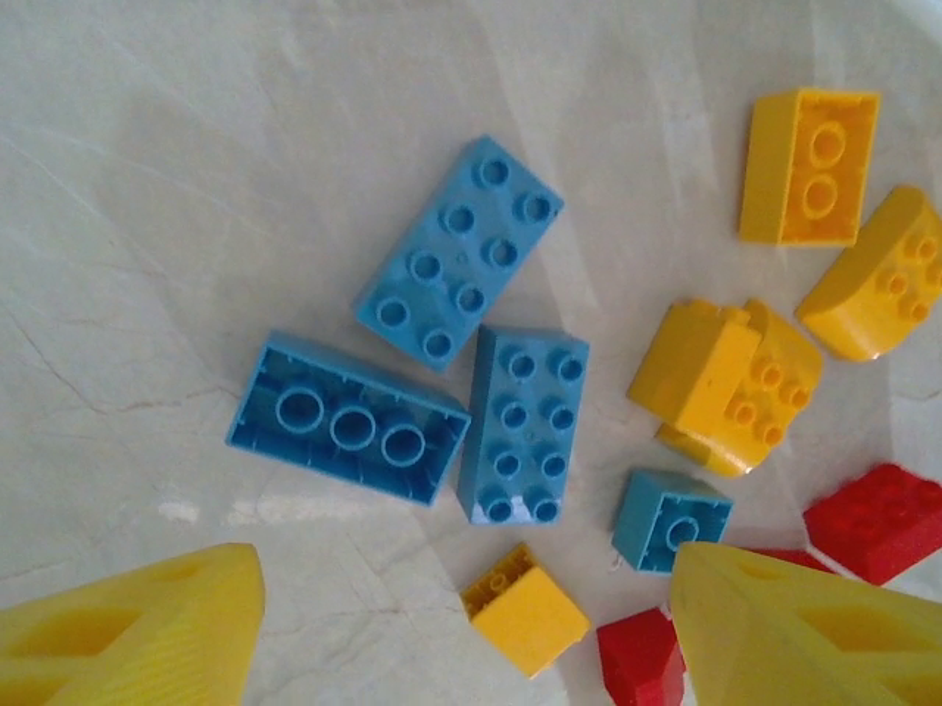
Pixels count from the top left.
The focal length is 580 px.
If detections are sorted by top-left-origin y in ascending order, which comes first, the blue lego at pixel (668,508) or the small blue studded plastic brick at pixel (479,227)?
The small blue studded plastic brick.
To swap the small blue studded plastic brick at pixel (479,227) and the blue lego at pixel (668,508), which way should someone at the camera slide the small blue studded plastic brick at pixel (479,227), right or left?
Right.
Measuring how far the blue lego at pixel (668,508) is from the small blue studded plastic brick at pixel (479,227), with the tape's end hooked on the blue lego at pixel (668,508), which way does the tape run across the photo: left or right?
Left.
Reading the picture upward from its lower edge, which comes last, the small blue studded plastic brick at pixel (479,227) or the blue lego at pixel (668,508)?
The small blue studded plastic brick.
